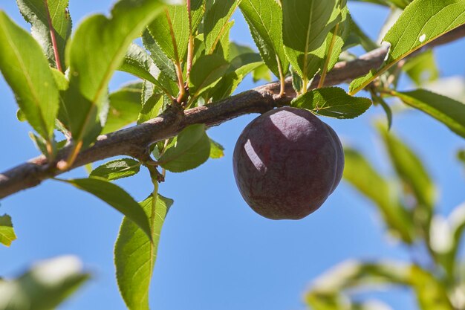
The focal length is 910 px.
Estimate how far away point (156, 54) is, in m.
0.421
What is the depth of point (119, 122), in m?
0.508
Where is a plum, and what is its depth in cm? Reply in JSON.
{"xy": [287, 163], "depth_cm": 40.0}
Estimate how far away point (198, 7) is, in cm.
41.2
